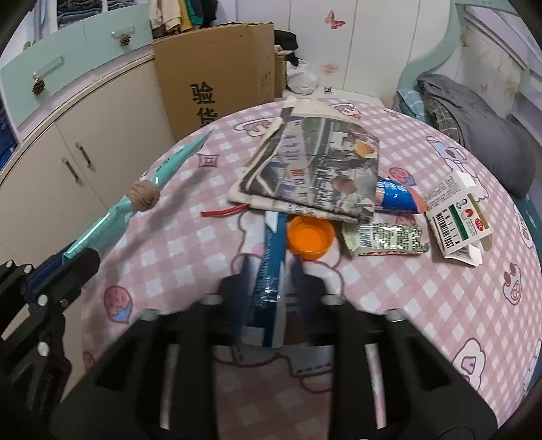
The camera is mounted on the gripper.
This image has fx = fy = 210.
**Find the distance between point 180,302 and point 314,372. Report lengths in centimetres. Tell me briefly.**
The vector from point 180,302 to point 314,372 has a length of 8.8 cm.

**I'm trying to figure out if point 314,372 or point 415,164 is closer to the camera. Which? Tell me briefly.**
Between point 314,372 and point 415,164, the one closer to the camera is point 314,372.

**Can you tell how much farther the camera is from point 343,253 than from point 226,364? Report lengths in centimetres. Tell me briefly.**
Point 343,253 is more remote from the camera than point 226,364 by 4.4 cm.

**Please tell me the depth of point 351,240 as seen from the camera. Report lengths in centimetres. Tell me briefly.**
The camera sees point 351,240 at a depth of 13.0 cm.

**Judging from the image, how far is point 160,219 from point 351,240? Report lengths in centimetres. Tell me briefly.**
The direct distance between point 160,219 and point 351,240 works out to 14.3 cm.

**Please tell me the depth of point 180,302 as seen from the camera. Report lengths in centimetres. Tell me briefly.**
The estimated depth of point 180,302 from the camera is 10.9 cm.

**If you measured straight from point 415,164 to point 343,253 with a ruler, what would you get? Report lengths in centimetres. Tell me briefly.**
The distance from point 415,164 to point 343,253 is 15.9 cm.

